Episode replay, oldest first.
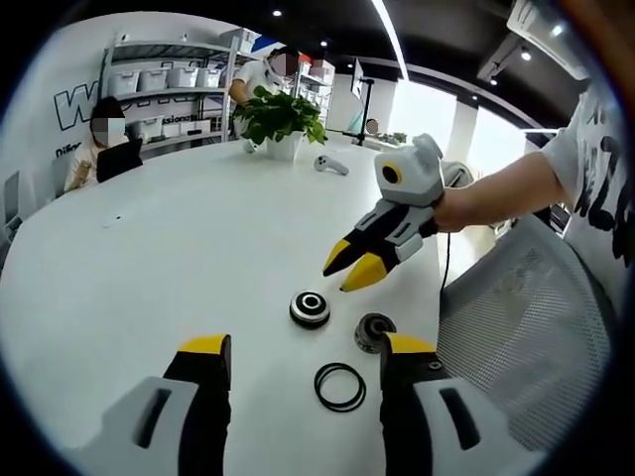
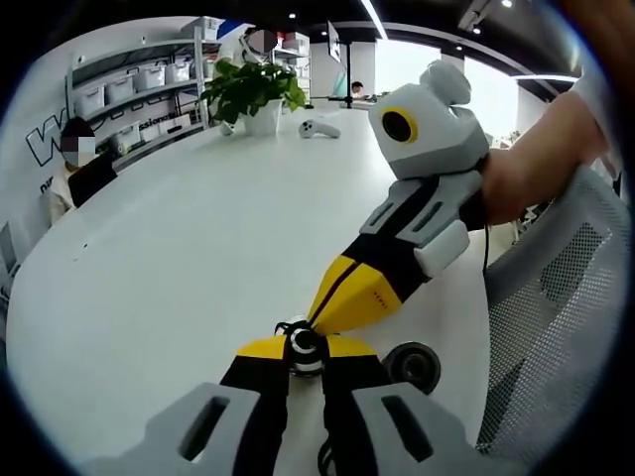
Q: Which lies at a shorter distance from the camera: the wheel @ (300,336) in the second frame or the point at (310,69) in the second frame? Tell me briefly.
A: Looks like the wheel @ (300,336) in the second frame.
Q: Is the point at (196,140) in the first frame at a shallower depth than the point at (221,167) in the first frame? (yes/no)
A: no
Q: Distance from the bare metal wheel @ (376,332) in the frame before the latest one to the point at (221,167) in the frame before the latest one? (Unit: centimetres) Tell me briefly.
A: Somewhere around 68.3 cm.
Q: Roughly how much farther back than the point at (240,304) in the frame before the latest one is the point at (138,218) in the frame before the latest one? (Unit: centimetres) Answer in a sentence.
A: Depth difference is 10.0 cm.
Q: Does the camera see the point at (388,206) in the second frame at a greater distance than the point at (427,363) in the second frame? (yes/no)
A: yes
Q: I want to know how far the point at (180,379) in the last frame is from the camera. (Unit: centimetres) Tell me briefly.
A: 10.7 cm, roughly.
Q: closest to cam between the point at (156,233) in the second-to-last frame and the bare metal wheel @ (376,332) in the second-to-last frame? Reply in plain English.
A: Going with the bare metal wheel @ (376,332) in the second-to-last frame.
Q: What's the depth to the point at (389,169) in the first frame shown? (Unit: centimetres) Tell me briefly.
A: About 21.7 cm from the camera.
